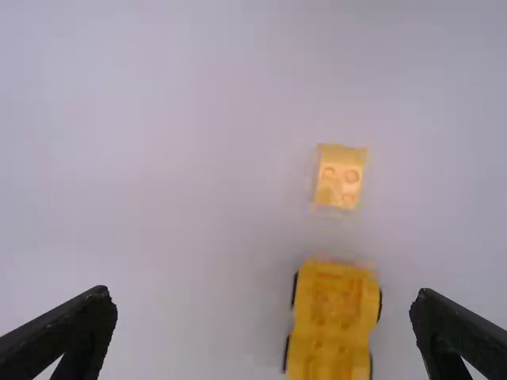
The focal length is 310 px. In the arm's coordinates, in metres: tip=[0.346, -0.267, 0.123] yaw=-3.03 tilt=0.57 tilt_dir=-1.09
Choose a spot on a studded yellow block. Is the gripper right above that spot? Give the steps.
Studded yellow block: pixel (338, 184)
Where the gripper would land: (305, 251)
Offset right in the picture ≈ 0.027 m
Offset up in the picture ≈ 0.049 m
Picture right, in the arm's axes = (cos(yaw), sin(yaw)) = (cos(-3.03), sin(-3.03)) = (-0.994, -0.111)
Picture up, in the arm's axes = (-sin(yaw), cos(yaw)) = (0.111, -0.994)
Move = offset right × picture right + offset up × picture up = 0.027 × (-0.994, -0.111) + 0.049 × (0.111, -0.994) = (-0.021, -0.052) m
Goal = tip + move = (0.346, -0.267) + (-0.021, -0.052) = (0.325, -0.319) m
Distance to move = √((-0.021)² + (-0.052)²) = 0.056 m
Lined up (within 0.02 m)? 0.056 ≥ 0.02, so no
